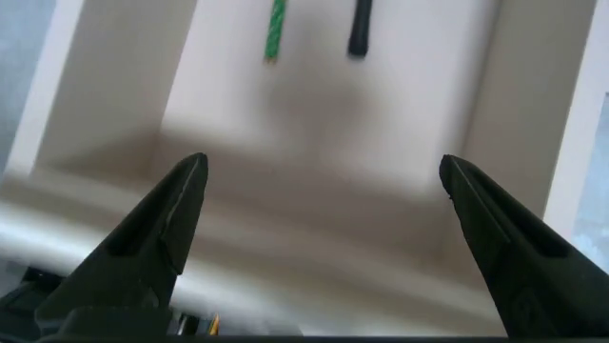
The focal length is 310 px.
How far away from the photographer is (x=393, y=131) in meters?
0.345

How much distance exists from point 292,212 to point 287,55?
0.582 feet

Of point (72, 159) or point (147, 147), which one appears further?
point (147, 147)

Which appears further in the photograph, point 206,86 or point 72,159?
point 206,86

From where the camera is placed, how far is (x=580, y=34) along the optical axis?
0.205 metres

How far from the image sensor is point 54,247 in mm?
202

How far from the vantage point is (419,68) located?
1.139 ft

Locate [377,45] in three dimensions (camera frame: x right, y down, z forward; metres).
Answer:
(0.087, -0.143, 0.350)

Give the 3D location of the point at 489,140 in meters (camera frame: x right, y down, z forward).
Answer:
(0.178, -0.029, 0.289)

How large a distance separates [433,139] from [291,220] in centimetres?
18.1

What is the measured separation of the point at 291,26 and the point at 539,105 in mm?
253

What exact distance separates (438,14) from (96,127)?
36.7 cm

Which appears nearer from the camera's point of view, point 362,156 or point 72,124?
point 72,124

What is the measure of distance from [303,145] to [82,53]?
0.689 ft

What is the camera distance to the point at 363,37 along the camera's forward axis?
1.116 ft

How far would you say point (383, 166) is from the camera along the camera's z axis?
344mm

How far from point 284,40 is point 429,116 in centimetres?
18.5

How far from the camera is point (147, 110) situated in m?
0.321

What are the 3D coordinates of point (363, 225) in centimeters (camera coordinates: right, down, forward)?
(7.1, 5.9, 34.5)

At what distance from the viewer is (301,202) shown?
0.347 meters

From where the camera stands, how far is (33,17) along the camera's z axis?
0.852 meters
